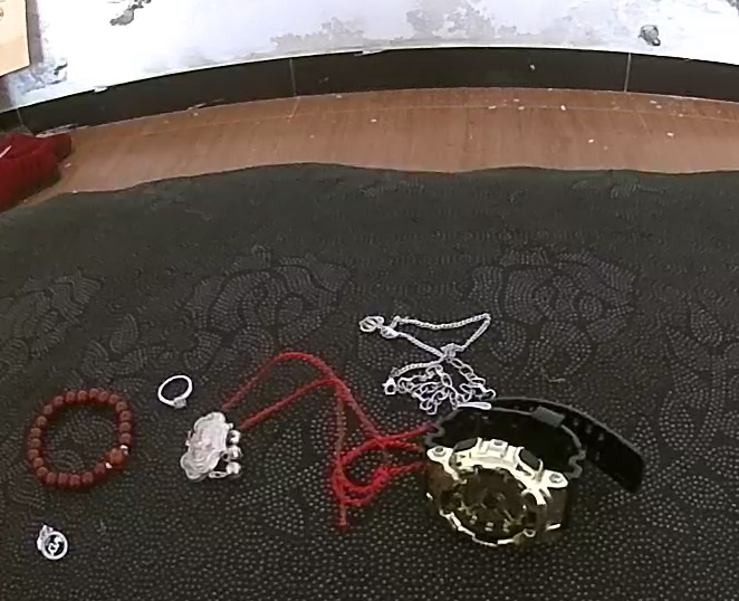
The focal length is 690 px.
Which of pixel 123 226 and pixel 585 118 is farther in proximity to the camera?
pixel 585 118

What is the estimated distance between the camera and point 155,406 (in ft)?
1.13

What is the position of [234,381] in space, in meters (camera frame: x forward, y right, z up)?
(0.349, -0.070, -0.040)

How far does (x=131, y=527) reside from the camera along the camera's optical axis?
29.0 centimetres

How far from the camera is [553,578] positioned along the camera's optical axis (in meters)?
0.25

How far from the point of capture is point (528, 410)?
0.942 feet

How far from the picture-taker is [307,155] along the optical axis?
1422 millimetres

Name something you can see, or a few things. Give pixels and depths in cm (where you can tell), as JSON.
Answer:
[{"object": "small silver charm", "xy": [51, 539], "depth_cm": 28.8}, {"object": "silver pendant", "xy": [214, 454], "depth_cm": 30.2}, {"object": "gold watch", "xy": [496, 484], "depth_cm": 24.5}, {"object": "silver chain", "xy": [432, 360]}, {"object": "silver ring", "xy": [175, 390]}, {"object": "red bead bracelet", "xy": [79, 436]}]

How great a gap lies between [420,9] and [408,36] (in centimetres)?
7.3

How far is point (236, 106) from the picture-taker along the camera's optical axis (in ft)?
5.44

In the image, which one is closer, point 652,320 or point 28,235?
point 652,320

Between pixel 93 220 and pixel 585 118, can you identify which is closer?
pixel 93 220

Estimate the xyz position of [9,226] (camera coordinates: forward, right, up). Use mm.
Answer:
(513, -300, 73)

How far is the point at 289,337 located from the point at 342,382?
0.05 metres

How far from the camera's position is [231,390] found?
0.34 meters

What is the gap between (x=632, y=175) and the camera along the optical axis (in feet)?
1.52

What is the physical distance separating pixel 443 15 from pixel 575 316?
1315 millimetres

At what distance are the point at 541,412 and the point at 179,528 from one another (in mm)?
169
